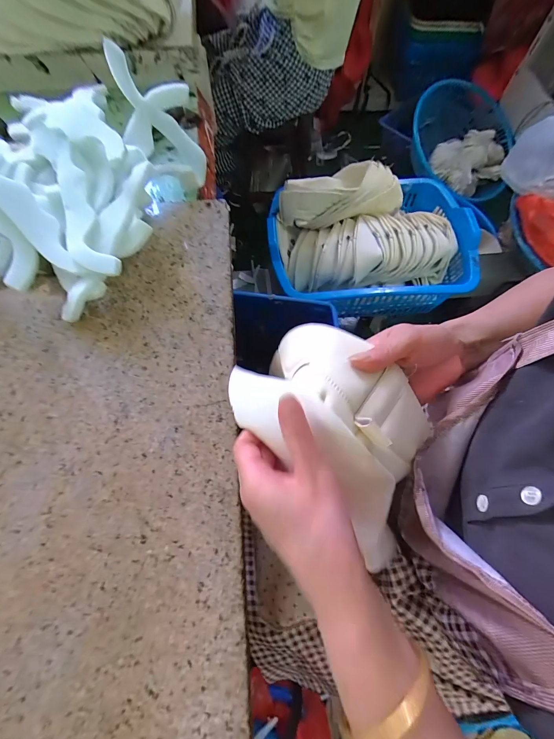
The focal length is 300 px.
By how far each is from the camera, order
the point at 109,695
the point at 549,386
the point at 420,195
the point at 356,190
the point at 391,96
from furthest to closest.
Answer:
1. the point at 391,96
2. the point at 420,195
3. the point at 356,190
4. the point at 109,695
5. the point at 549,386

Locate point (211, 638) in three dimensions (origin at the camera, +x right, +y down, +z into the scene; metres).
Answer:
(-0.046, 0.190, 0.215)

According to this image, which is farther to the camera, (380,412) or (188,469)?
(188,469)

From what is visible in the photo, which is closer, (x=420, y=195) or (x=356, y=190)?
(x=356, y=190)

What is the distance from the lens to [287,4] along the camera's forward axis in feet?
2.287

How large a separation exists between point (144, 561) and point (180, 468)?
0.070m

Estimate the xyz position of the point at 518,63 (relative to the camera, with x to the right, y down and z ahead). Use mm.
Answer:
(1014, -1285, 1280)

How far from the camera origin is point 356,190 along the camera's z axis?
0.739 metres

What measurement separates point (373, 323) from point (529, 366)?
96.1 cm

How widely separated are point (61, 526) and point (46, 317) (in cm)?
20.0

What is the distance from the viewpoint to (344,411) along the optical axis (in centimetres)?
21.3

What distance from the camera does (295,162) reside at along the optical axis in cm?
148.8

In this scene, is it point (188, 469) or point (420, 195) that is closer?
point (188, 469)

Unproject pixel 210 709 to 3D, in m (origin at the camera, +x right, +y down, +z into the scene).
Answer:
(-0.044, 0.224, 0.201)

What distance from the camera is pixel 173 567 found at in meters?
0.231

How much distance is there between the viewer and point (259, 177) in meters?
1.170

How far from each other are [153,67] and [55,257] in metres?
0.403

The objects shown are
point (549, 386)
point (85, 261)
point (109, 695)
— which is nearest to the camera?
point (549, 386)

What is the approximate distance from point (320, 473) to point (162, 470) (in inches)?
5.67

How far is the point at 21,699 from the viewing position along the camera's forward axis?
20.0 cm

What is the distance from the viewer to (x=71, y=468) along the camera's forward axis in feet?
0.839

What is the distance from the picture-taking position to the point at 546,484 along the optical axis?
0.169 metres

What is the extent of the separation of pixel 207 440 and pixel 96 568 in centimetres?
12.2
